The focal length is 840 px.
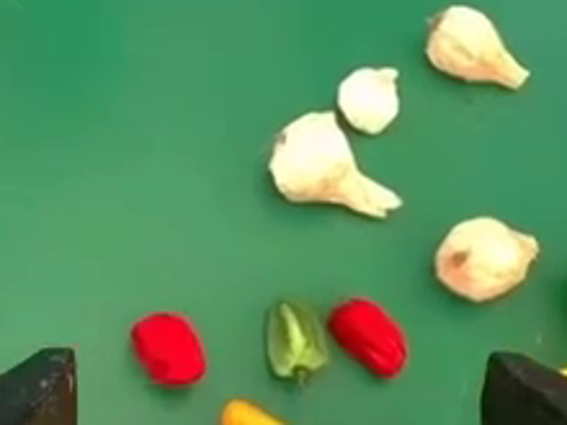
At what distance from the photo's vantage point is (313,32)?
19.57 inches

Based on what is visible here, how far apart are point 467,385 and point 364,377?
0.05m

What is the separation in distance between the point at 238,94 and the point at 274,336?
0.481 ft

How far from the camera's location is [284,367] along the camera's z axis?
0.36 meters

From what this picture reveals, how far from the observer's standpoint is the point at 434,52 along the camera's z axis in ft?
1.64

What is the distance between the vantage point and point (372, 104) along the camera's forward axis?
0.46 m

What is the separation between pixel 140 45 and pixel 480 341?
236 mm

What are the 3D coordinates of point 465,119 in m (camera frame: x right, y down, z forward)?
(0.103, -0.053, 0.493)

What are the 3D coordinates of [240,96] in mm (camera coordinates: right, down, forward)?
(-24, -63, 455)

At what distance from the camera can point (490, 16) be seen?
0.55m

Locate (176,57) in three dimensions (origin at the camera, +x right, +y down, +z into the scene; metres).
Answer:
(-0.060, -0.084, 0.457)

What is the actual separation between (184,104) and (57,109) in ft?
0.22

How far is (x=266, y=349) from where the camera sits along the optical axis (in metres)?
0.38

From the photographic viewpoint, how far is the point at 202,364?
349 mm

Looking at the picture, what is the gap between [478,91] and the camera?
1.672 feet

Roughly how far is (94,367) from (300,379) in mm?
90

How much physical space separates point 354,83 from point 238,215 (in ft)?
0.34

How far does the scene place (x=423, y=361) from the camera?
398 mm
